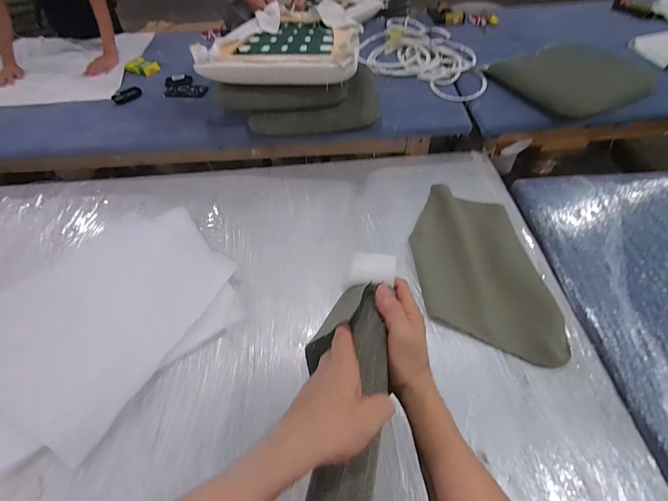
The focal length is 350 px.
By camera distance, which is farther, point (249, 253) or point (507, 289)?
point (249, 253)

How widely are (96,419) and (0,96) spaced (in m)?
1.50

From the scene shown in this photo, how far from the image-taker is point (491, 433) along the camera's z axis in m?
0.70

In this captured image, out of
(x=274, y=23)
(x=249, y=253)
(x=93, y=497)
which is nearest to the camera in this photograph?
(x=93, y=497)

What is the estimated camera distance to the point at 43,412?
2.534 ft

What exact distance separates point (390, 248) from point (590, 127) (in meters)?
0.87

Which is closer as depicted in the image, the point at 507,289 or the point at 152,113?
the point at 507,289

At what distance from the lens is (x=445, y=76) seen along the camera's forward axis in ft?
4.37

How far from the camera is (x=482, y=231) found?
37.70 inches

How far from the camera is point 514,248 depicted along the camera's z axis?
92.6cm

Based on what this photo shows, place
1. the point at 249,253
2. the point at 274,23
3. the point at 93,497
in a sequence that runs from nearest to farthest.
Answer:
the point at 93,497 → the point at 249,253 → the point at 274,23

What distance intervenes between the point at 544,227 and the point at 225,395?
99.3cm

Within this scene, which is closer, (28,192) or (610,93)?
(610,93)

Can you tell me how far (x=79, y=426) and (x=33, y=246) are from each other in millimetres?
665

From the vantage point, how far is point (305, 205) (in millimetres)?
1157

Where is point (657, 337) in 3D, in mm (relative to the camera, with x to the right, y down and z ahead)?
(746, 201, 795)

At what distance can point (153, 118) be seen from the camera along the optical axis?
1.24 meters

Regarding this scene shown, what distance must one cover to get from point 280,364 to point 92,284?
610mm

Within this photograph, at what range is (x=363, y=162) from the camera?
1291mm

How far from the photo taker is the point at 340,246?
104.1 centimetres

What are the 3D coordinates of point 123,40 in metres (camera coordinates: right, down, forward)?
(-1.004, -1.001, 1.654)

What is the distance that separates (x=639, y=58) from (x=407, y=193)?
113.5cm

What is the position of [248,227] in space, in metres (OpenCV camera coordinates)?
(-0.273, -0.075, 1.102)
